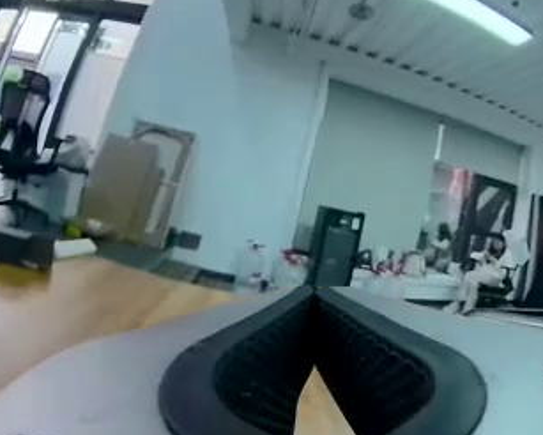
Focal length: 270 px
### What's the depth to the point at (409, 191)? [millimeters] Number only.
3116

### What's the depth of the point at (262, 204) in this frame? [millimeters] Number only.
2864

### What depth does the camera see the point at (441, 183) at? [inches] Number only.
123.9

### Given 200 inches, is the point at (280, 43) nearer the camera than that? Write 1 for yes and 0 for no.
1

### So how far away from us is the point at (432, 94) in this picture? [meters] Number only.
2.779

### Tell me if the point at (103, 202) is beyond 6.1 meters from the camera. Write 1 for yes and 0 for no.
0

